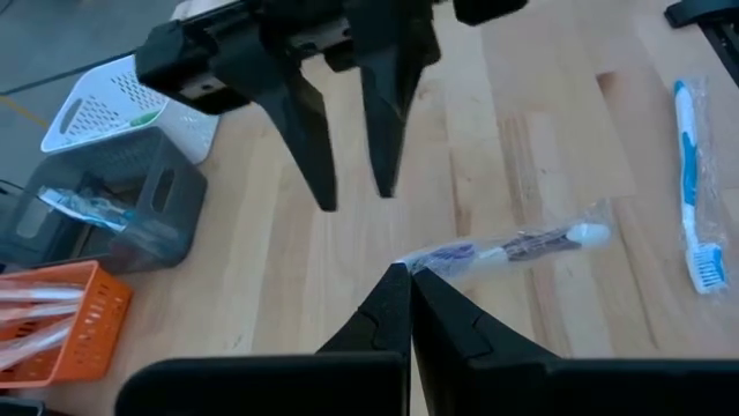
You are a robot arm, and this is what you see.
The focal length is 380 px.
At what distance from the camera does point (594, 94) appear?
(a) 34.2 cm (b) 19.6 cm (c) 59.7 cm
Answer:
a
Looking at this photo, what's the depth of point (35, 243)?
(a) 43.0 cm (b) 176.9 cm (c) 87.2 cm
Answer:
a
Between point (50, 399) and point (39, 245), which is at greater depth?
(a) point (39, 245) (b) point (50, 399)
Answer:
a
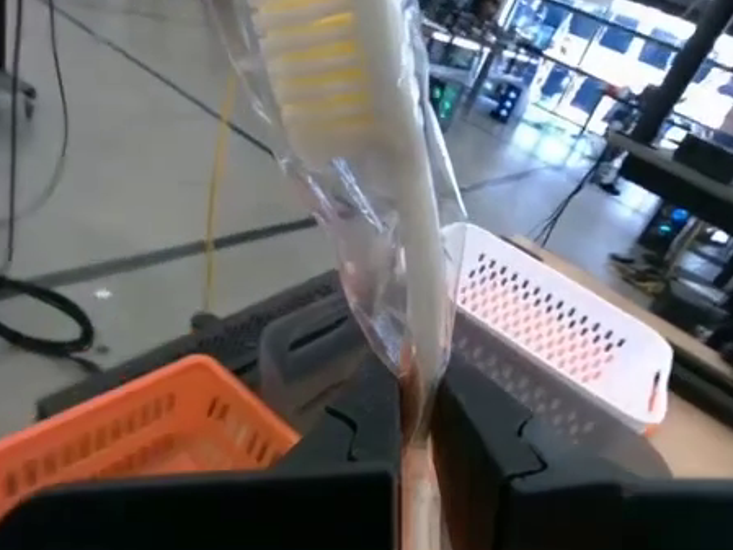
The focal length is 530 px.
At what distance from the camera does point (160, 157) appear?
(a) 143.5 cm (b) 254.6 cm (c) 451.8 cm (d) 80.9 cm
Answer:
b
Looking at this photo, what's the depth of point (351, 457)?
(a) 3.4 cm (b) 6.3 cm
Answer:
b
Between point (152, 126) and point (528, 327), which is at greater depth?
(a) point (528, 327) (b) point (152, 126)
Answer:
b
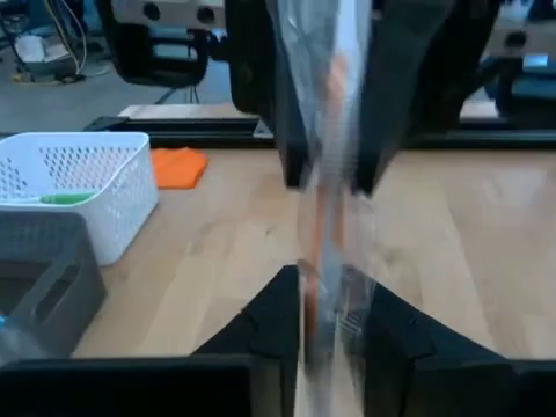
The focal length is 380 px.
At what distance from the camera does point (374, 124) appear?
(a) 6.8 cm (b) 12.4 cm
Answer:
a
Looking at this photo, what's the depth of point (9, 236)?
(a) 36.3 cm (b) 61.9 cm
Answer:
a
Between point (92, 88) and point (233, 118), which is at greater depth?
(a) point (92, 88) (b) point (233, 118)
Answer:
a
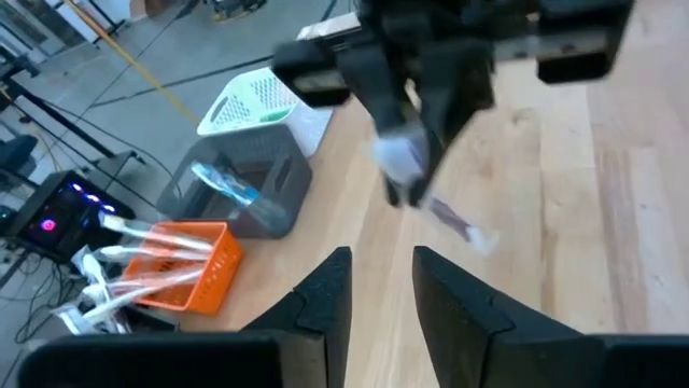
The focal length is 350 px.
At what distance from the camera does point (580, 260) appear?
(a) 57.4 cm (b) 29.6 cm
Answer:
b
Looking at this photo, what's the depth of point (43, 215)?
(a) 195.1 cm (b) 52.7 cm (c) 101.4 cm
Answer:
a
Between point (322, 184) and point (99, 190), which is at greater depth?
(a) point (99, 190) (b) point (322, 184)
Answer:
a
